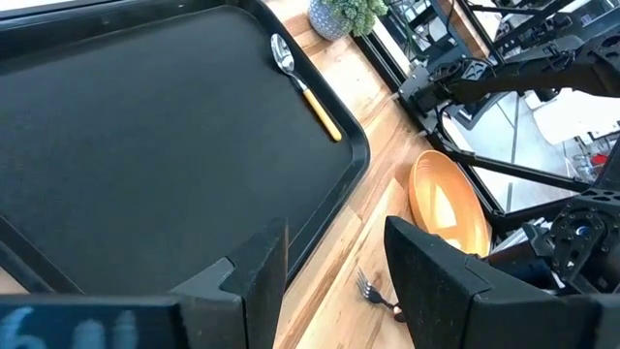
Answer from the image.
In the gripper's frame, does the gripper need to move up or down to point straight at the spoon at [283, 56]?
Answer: up
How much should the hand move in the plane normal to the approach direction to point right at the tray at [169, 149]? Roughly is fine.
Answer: left 17 cm and down 3 cm
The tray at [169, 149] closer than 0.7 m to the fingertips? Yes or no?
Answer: yes
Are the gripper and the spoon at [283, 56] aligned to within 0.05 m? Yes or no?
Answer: no
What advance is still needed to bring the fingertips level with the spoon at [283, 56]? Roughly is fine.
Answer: 44 cm
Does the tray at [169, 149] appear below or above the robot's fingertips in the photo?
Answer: above
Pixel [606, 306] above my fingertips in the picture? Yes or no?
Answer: no
